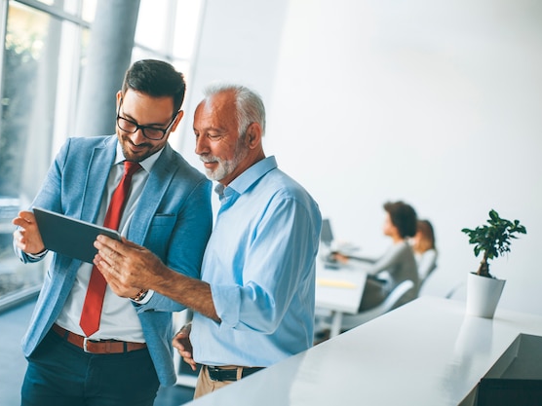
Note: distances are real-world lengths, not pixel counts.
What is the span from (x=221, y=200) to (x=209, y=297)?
45cm

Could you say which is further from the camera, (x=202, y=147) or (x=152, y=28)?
(x=152, y=28)

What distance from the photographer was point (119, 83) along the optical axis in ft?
14.6

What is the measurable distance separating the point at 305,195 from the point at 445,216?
6.57m

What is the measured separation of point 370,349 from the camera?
6.67ft

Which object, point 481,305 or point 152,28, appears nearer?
point 481,305

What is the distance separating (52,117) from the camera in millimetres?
6715

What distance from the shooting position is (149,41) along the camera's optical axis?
27.1ft

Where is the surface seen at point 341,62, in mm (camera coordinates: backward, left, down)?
(-8715, -973, -1934)

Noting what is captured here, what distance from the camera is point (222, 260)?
1.92 metres

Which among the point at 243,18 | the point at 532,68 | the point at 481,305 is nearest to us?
the point at 481,305

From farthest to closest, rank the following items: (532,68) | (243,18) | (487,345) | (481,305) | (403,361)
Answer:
(532,68)
(243,18)
(481,305)
(487,345)
(403,361)

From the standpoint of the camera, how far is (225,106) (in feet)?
6.55

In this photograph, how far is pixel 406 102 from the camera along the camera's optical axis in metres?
8.32

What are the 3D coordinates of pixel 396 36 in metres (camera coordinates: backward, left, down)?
(-8.47, -1.67, -2.23)

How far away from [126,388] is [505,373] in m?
1.52

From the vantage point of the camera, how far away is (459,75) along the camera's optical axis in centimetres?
811

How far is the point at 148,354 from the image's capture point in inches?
79.5

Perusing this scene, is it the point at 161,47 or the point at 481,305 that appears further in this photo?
the point at 161,47

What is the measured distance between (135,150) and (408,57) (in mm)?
7031

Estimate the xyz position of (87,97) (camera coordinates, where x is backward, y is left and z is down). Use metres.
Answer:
(-4.42, 1.29, -0.74)

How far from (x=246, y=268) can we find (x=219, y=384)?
394 mm

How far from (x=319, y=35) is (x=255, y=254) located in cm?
745
